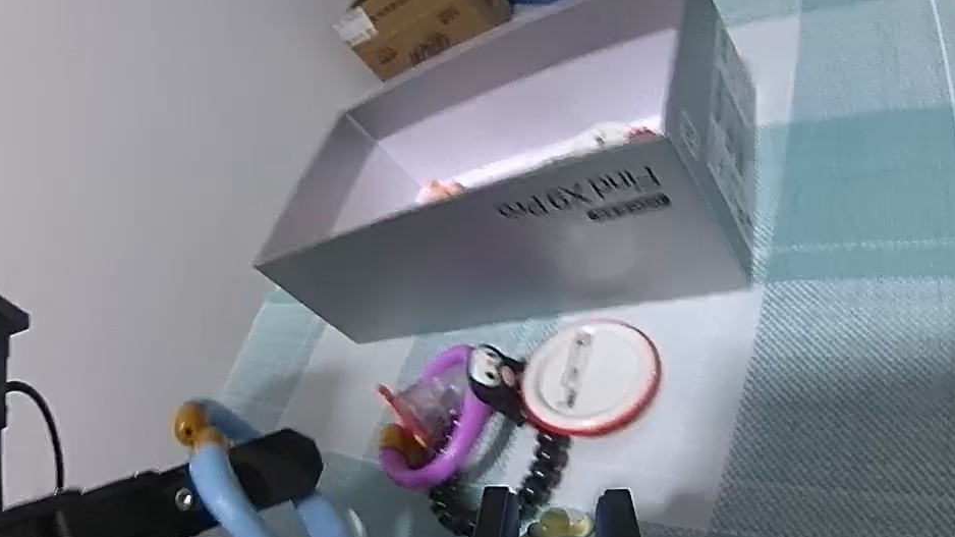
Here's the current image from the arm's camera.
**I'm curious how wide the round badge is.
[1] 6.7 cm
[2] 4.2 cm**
[2]

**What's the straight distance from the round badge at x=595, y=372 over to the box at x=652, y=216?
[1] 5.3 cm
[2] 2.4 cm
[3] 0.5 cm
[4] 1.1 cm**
[1]

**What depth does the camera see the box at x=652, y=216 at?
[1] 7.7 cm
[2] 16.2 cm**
[2]

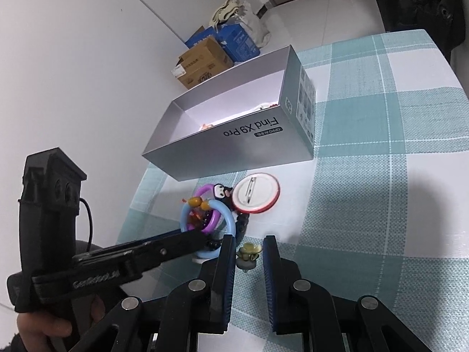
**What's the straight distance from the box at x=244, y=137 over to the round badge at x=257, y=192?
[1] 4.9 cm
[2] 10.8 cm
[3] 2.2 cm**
[1]

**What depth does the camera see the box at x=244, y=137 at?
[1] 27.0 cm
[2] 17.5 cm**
[2]

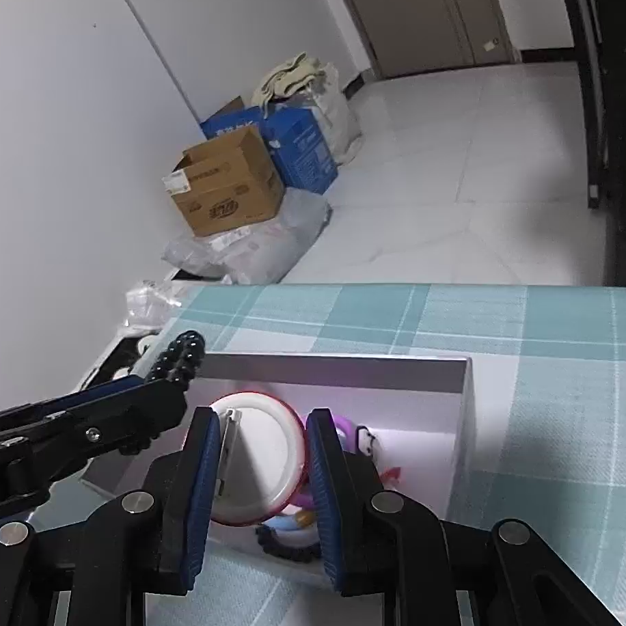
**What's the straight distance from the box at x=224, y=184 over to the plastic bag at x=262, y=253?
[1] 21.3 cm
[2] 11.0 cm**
[1]

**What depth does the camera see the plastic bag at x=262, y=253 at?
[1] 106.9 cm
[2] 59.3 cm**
[1]

